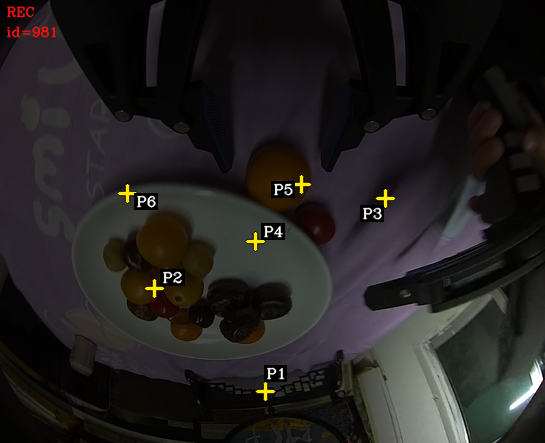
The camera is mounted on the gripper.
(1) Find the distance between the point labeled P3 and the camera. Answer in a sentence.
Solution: It's roughly 168 mm from the lens.
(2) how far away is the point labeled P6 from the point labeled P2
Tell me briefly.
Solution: 91 mm or so.
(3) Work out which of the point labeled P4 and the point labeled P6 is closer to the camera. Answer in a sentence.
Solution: The point labeled P6 is closer to the camera.
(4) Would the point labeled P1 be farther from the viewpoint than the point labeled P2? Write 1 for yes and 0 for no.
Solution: 1
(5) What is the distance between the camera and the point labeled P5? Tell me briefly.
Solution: Close to 117 mm.
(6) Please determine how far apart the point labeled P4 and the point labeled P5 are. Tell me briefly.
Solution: Around 70 mm, point to point.
